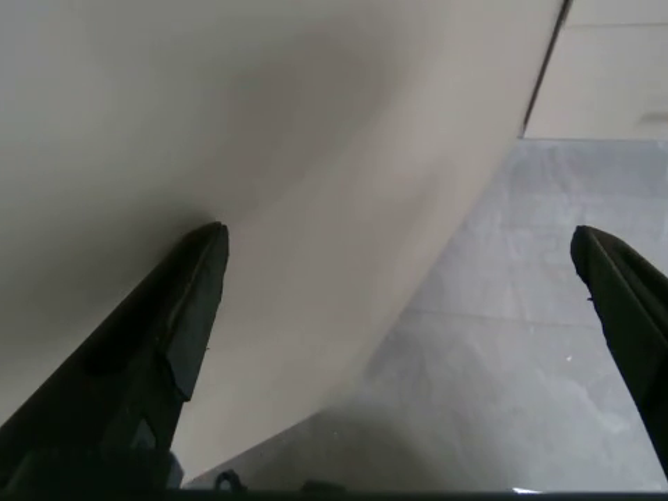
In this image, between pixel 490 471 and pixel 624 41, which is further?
pixel 490 471

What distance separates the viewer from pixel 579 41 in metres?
0.367

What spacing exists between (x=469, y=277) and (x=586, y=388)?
0.663 ft

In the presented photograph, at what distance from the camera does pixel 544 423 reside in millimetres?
557

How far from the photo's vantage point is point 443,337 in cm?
61.6

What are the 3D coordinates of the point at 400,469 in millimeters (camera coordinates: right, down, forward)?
(88, 289, 595)

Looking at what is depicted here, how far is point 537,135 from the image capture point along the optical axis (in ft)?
1.780

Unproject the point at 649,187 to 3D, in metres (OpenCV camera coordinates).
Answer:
(0.424, -0.085, 0.579)

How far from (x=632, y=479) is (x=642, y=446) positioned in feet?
0.134

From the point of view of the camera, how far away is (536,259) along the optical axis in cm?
60.1

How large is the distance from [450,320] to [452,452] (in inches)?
6.71

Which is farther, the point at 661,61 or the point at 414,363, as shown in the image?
the point at 414,363

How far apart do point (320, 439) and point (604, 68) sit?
556 millimetres

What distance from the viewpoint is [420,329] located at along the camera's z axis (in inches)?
24.71

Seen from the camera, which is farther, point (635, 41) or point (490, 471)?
point (490, 471)

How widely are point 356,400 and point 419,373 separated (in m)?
0.096

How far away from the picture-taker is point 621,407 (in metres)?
0.536

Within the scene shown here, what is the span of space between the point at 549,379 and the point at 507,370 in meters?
0.052

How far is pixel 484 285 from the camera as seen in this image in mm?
614

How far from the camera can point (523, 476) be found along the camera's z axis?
1.806 ft

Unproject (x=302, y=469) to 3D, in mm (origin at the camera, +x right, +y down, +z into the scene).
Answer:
(-42, 301, 631)
